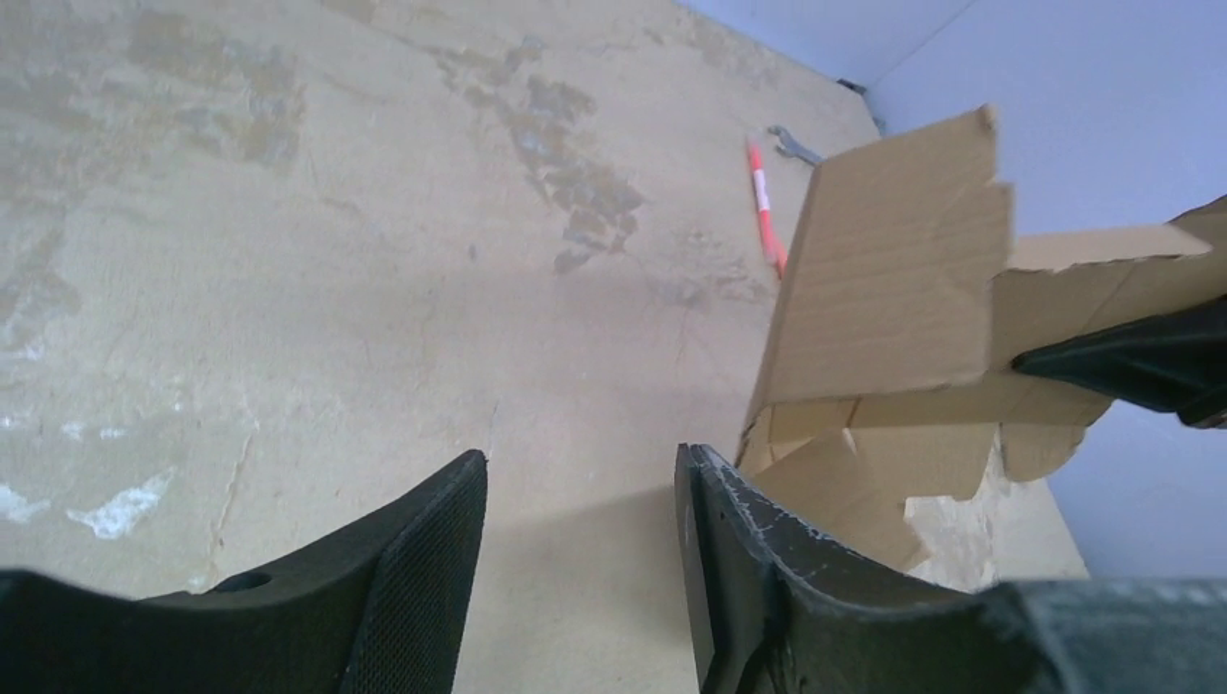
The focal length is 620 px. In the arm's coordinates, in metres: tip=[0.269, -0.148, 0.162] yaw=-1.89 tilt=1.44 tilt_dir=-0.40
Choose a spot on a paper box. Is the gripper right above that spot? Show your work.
Paper box: at (922, 297)
Going straight down, the gripper lands at: (398, 577)
Gap right in the picture ≈ 0.053 m
Gap up in the picture ≈ 0.030 m
Picture right, in the arm's axes = (cos(yaw), sin(yaw)) = (cos(-1.89), sin(-1.89)) = (-0.314, -0.949)
Picture up, in the arm's axes = (-sin(yaw), cos(yaw)) = (0.949, -0.314)
Move = gap right × picture right + gap up × picture up = 0.053 × (-0.314, -0.949) + 0.030 × (0.949, -0.314) = (0.012, -0.060) m
Target = tip + move = (0.269, -0.148) + (0.012, -0.060) = (0.281, -0.208) m
Length of the move = √(0.012² + (-0.060)²) = 0.061 m
Lined up (within 0.02 m)? 0.061 ≥ 0.02, so no
